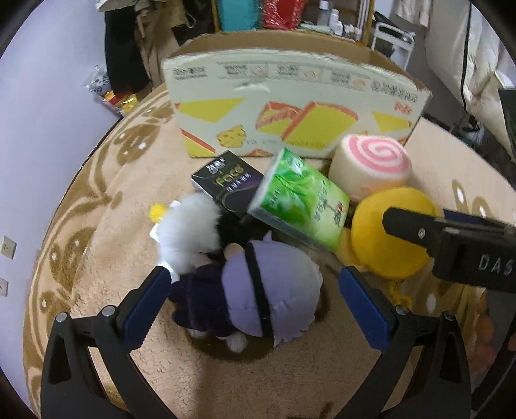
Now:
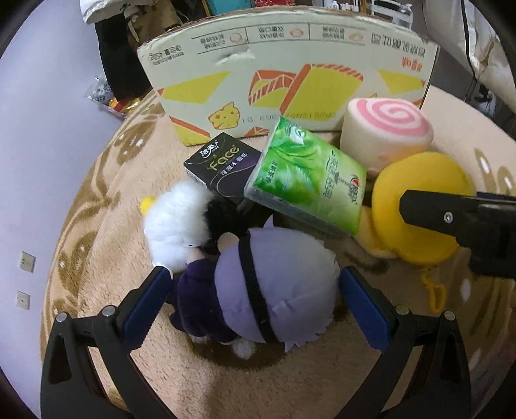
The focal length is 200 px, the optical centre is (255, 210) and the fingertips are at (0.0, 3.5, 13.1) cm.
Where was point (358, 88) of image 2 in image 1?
[352, 125]
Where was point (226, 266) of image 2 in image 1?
[234, 271]
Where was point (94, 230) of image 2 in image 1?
[91, 226]
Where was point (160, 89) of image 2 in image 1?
[177, 103]
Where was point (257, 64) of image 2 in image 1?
[270, 96]
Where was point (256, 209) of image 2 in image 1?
[254, 223]
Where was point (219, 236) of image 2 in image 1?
[225, 246]
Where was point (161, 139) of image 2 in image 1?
[165, 146]
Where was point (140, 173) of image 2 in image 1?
[144, 176]
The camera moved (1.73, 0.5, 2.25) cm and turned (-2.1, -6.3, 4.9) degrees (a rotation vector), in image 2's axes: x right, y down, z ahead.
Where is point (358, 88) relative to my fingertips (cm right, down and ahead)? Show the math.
In image 1: (352, 125)
Lens distortion: too large to triangulate
Depth by eye ≈ 12.1 cm
Right of the camera ≈ 8.2 cm
Down from the camera ≈ -9.7 cm
From the fingertips = (right, down, depth) - fingertips = (8.2, -9.7, 12.1) - (0.0, 3.5, 13.1) = (8.2, -13.2, -1.0) cm
Would closing now pinch that exact spot? no
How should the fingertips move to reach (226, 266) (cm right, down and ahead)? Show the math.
In image 1: (234, 271)
Lens distortion: small
With the camera's turn undone = (234, 271) rotated by (2.1, 6.3, -4.9) degrees = (261, 263)
Parallax in x = 261 - 226 = 35 px
Pixels from centre = 261 - 255 = 6 px
Depth = (focal length * move right - pixels from centre * move ahead) / parallax = (200 * 1.73 - 6 * 2.25) / 35 = (346 - 13.5) / 35 = 332.5 / 35 = 9.5 cm
Right of the camera = (x - centre x) * depth / focal length = (226 - 255) * 9.5 / 200 = -1.4 cm
Down from the camera = (y - centre y) * depth / focal length = (266 - 210) * 9.5 / 200 = 2.7 cm
From the fingertips = (right, down, depth) - fingertips = (-1.4, 2.7, 9.5) - (0.0, 3.5, 13.1) = (-1.4, -0.8, -3.6) cm
Would closing now pinch that exact spot? maybe
